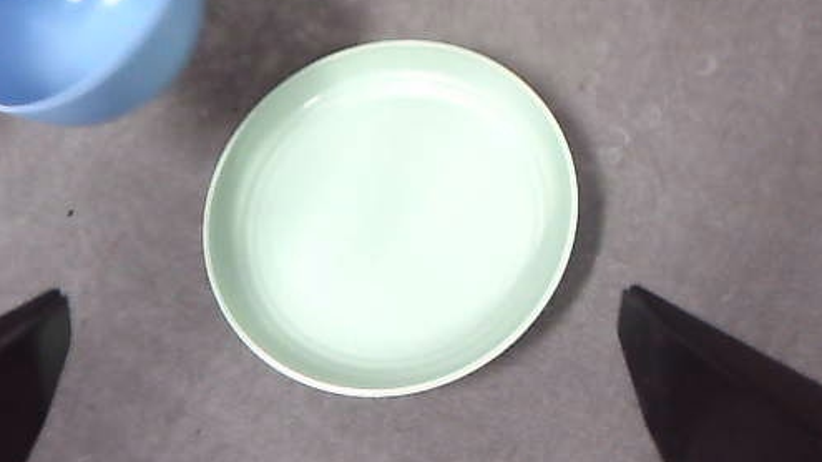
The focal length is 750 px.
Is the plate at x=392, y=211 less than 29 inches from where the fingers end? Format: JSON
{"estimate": true}

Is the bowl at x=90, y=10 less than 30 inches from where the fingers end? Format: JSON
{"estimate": true}

